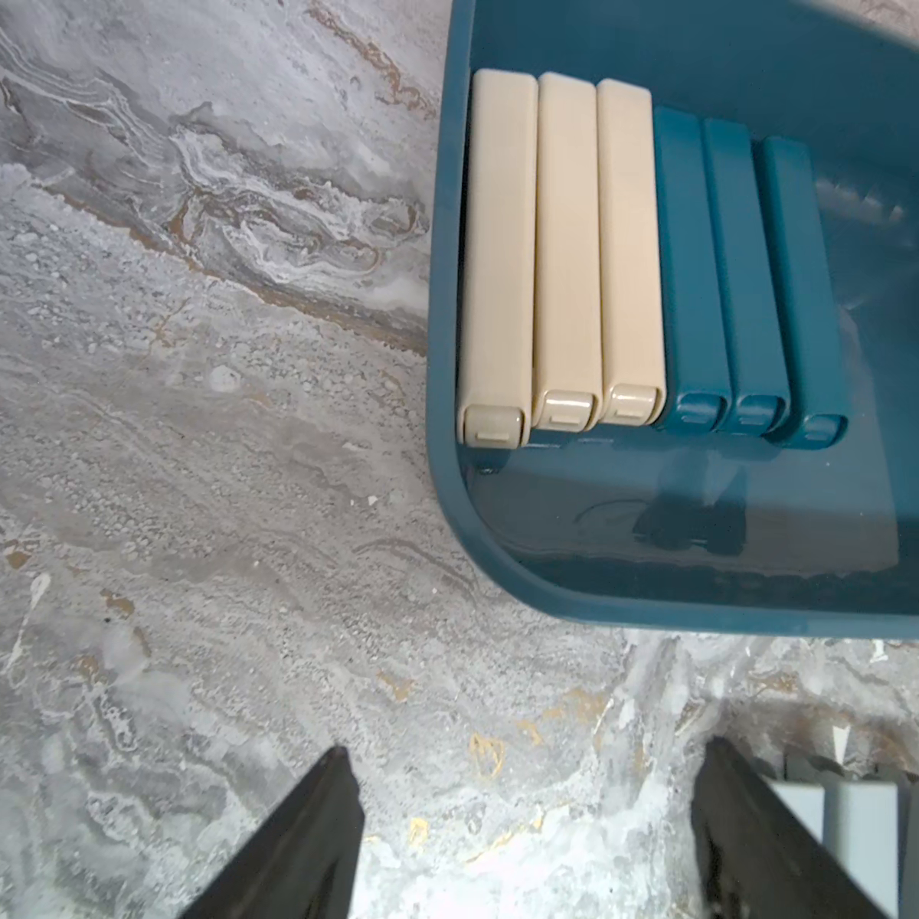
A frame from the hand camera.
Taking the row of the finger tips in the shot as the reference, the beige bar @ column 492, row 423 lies above it.
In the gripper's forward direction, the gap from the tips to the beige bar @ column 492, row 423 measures 4.3 inches.
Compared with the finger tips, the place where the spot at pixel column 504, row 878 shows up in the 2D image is lower.
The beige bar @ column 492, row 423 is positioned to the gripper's left.
